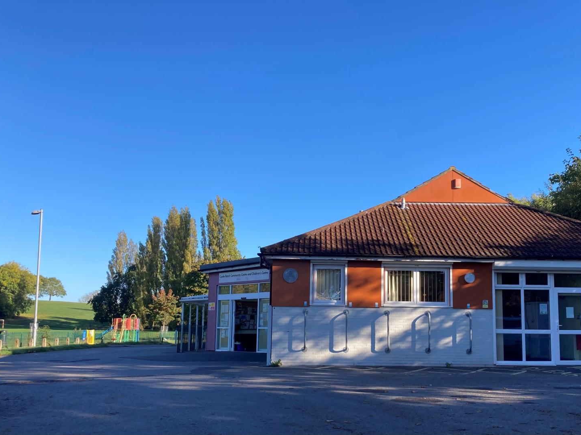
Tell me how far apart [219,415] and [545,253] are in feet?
36.0

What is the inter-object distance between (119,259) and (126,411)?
6382cm

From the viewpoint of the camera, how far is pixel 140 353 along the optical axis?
951 inches

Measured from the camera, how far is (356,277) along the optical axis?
15434 millimetres

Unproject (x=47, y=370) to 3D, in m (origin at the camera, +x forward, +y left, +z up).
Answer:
(14.90, 6.69, -4.22)

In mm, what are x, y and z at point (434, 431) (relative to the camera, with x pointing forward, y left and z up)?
(7039, -1868, -2792)

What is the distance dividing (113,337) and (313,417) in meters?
33.9

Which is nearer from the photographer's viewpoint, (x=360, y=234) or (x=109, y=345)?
(x=360, y=234)

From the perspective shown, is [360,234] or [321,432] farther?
[360,234]

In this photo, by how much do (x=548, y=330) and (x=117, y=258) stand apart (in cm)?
6118

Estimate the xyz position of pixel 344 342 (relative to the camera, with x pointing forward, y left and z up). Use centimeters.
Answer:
(1516, -151, -352)

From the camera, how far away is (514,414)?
800 cm

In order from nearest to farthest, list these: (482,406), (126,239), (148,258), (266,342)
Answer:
(482,406)
(266,342)
(148,258)
(126,239)

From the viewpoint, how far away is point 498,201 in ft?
62.4

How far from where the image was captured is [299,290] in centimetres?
1538

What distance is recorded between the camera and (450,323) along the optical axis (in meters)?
15.2

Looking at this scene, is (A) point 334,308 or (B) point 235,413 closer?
(B) point 235,413

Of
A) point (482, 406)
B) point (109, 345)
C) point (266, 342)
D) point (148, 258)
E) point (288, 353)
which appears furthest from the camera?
point (148, 258)

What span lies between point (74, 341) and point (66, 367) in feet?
72.0

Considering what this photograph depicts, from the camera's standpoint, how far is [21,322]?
74.7 meters

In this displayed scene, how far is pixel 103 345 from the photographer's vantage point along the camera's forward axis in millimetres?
32630

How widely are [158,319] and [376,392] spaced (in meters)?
43.7

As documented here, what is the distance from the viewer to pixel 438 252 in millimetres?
15298
